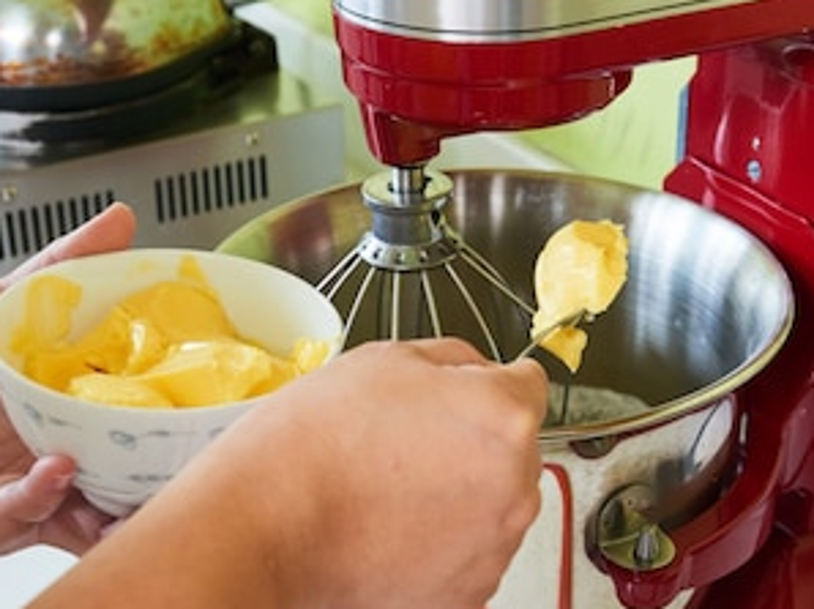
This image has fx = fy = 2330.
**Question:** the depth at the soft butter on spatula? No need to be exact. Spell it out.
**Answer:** Nine hundred nine millimetres.

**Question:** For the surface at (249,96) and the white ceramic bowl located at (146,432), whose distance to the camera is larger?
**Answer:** The surface at (249,96).

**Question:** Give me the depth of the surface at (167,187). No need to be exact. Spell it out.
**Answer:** One thousand two hundred seventy-seven millimetres.

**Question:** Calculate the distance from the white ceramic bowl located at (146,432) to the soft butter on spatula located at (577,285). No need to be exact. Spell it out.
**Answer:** One hundred eighty-seven millimetres.

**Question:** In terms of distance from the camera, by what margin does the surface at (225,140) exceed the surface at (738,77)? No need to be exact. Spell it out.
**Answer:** Three hundred twenty millimetres.

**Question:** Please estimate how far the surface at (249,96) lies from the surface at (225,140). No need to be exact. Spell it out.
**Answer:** Fifty-five millimetres.

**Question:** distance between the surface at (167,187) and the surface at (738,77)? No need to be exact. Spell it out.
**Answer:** Four hundred nine millimetres.

